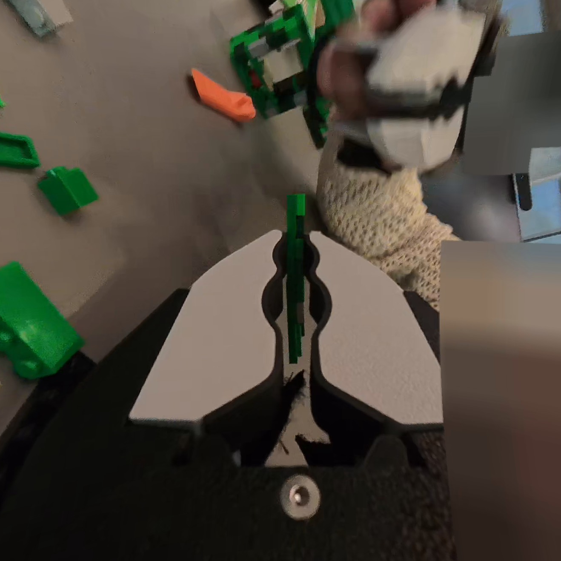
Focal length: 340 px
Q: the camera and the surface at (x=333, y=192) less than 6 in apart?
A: nope
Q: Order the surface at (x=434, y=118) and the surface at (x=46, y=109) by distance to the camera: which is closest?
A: surface at (x=46, y=109)
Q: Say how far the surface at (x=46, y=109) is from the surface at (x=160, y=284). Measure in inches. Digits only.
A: 2.5
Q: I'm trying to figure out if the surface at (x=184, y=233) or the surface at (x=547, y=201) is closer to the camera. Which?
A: surface at (x=184, y=233)
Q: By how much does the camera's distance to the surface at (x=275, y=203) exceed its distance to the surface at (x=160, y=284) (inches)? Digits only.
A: 6.0
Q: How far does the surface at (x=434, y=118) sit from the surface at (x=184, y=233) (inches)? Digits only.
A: 4.6
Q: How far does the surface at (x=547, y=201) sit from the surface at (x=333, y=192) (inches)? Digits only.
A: 191.6
